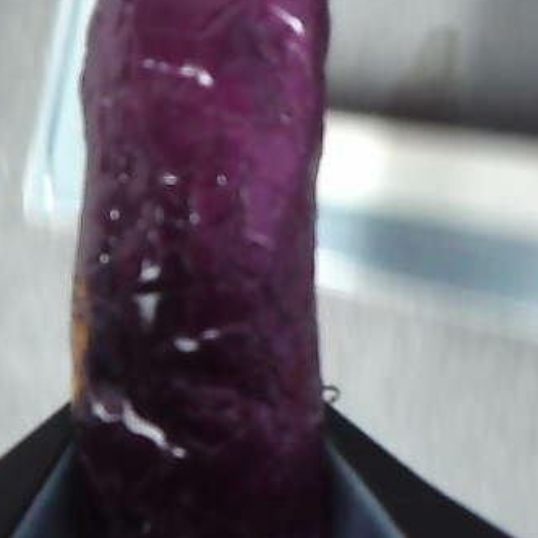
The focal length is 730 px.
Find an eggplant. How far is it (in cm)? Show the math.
Location: (198, 404)
Edges: (76, 272), (313, 272)
Apparent span = 313 - 76 = 237 px
True span ≈ 3.2 cm
Depth = focal length · true span / apparent span = 730 · 3.2 / 237 = 9.9 cm
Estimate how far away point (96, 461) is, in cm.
9.8
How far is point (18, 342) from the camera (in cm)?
29.7
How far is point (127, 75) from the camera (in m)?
0.093
